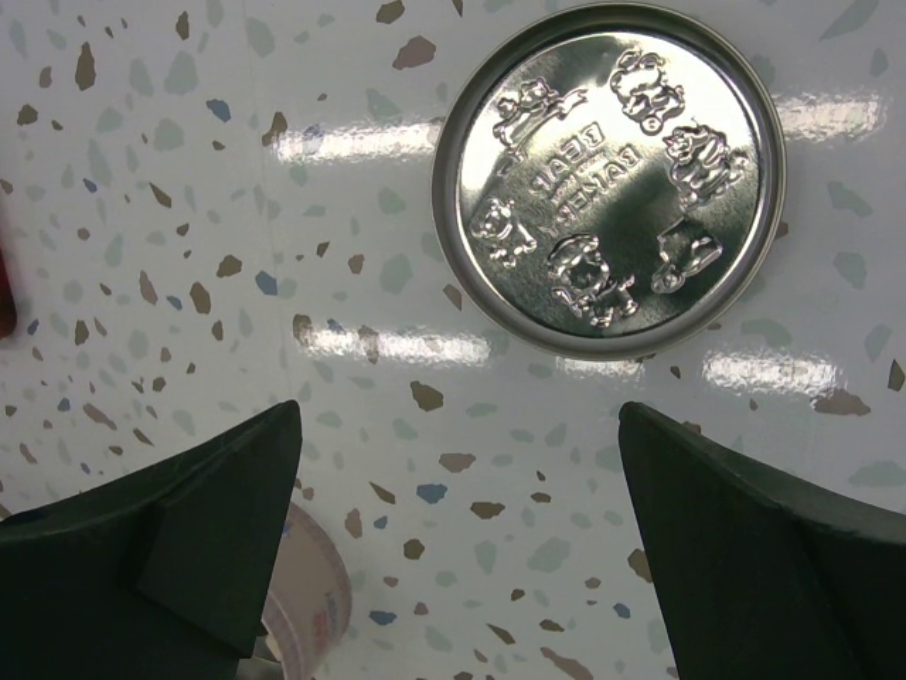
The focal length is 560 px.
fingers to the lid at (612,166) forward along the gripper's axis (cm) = 12.0
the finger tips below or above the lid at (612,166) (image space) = below
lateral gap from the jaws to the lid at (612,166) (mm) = right: 62
